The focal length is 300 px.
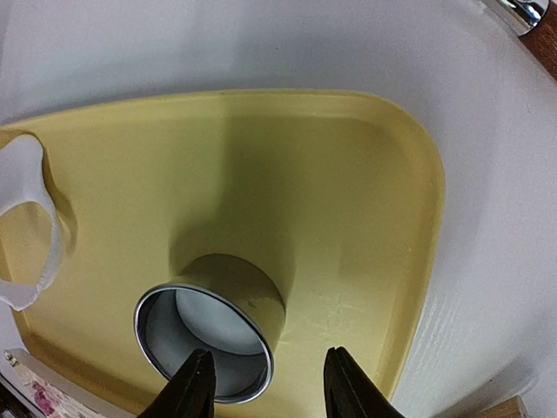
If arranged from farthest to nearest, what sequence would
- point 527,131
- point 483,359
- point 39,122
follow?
point 39,122, point 483,359, point 527,131

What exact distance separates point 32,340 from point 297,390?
0.258 metres

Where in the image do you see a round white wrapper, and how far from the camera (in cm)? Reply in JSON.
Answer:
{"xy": [50, 251], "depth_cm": 15.0}

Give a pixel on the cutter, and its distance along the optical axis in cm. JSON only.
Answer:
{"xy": [228, 300], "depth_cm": 9.8}

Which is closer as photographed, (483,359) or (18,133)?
(483,359)

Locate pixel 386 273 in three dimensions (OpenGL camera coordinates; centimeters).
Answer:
(4.7, -2.6, -11.5)

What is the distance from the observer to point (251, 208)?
0.123 m

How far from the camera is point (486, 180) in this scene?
3.88 inches

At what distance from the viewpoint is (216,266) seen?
0.400 ft

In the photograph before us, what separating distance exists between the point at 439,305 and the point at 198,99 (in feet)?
0.450

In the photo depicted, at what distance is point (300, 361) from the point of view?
136mm

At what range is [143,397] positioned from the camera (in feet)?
0.590

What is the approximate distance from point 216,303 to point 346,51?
11.9 cm

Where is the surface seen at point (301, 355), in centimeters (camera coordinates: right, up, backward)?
(1.4, -7.2, -13.5)

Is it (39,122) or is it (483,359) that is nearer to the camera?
(483,359)

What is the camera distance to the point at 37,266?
0.176 meters

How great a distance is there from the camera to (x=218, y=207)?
0.126 m

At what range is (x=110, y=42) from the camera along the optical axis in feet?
0.400

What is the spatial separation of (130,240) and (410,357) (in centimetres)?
15.3
